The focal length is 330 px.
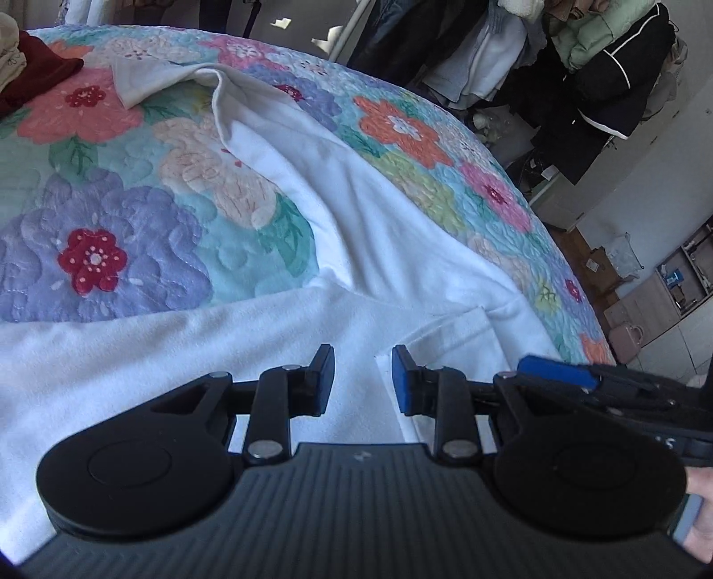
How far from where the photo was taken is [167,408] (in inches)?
2.88

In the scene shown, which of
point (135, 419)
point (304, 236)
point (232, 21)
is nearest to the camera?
point (135, 419)

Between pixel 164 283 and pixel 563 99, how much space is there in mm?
1456

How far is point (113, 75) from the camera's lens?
9.41 inches

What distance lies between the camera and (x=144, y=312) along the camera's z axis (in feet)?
0.513

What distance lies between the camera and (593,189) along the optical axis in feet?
7.475

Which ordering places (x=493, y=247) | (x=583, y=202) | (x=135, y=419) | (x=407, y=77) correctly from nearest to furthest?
(x=135, y=419) < (x=493, y=247) < (x=407, y=77) < (x=583, y=202)

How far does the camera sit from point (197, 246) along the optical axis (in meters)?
0.197

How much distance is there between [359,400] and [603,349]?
441 millimetres

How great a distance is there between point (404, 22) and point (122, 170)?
32.27 inches

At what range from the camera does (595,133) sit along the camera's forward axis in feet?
3.432

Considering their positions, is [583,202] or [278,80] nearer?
[278,80]

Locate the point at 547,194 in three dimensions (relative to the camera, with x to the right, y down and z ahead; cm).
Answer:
(119.3, -51.8, 184.4)

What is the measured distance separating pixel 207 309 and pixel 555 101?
4.718 ft

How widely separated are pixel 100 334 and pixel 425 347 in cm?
19.5

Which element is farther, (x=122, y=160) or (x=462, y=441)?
(x=122, y=160)

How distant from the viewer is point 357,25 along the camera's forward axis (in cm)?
73.5

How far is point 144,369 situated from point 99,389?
27 mm

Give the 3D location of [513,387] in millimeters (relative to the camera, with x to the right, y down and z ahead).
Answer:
(44, 32, 85)

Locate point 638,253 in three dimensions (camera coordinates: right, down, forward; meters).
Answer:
(2.348, -0.184, 2.074)

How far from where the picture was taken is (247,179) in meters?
0.256

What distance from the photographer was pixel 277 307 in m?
0.191

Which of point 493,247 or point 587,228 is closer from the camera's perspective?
point 493,247
